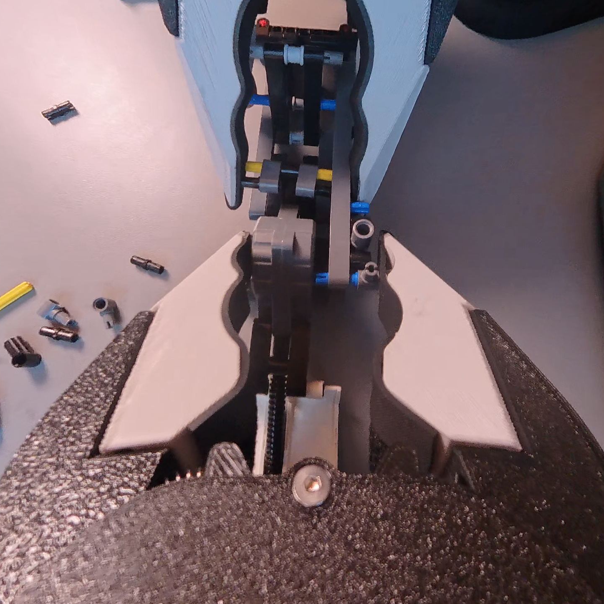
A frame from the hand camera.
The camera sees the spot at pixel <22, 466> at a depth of 64 millimeters.
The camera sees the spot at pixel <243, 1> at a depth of 100 millimeters.
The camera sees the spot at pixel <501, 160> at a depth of 185 millimeters.
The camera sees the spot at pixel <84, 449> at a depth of 66 millimeters.
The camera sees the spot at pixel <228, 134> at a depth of 124 millimeters.
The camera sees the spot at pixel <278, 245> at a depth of 121 millimeters.
